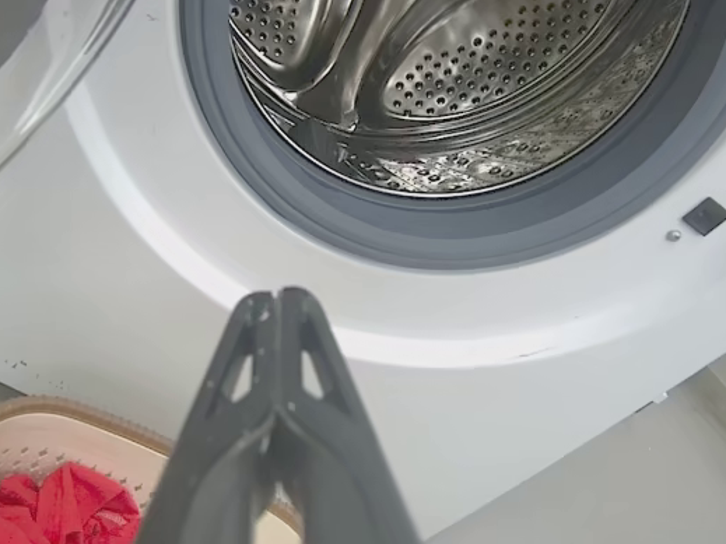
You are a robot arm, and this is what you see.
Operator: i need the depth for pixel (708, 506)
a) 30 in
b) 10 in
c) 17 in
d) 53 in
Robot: d
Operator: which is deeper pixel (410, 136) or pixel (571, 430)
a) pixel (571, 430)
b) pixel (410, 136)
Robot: b
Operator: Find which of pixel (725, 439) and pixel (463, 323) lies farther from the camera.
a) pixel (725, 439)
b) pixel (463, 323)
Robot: a
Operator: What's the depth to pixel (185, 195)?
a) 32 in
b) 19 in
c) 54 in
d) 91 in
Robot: b
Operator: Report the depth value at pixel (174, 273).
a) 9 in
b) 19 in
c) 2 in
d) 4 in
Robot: b
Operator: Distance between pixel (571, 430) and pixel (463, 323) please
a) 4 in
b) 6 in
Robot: b
